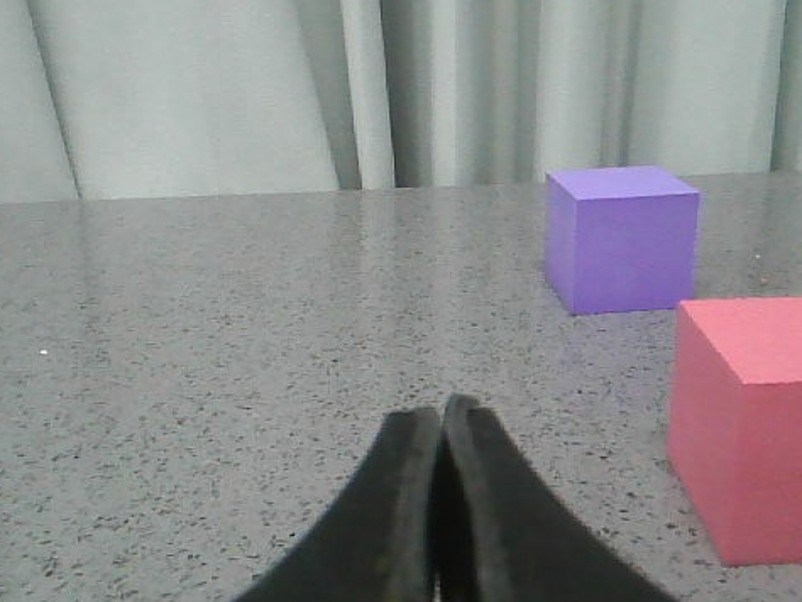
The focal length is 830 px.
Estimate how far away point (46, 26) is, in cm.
60.1
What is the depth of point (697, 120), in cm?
67.1
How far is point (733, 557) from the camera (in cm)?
23.9
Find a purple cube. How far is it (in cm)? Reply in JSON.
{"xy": [618, 224], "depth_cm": 39.7}
